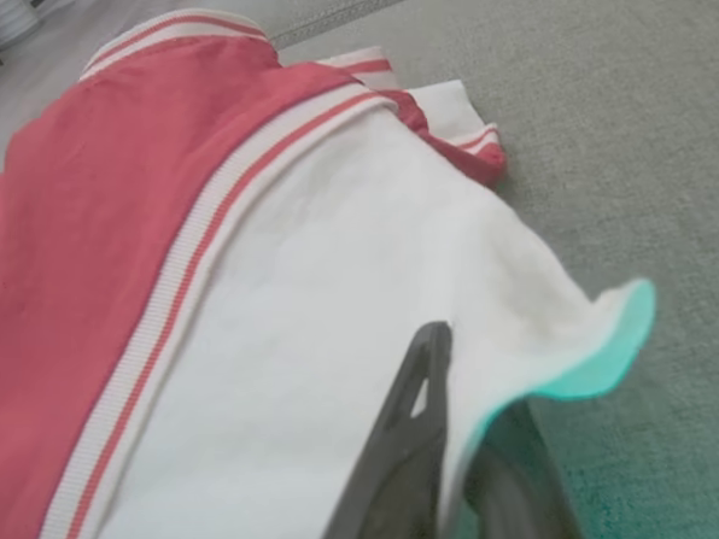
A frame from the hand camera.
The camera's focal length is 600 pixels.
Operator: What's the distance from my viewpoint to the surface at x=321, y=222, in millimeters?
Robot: 143
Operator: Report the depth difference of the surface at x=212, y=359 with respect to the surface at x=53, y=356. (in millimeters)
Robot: -33
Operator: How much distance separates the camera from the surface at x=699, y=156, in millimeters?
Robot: 160
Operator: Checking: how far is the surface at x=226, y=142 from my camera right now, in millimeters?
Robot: 163
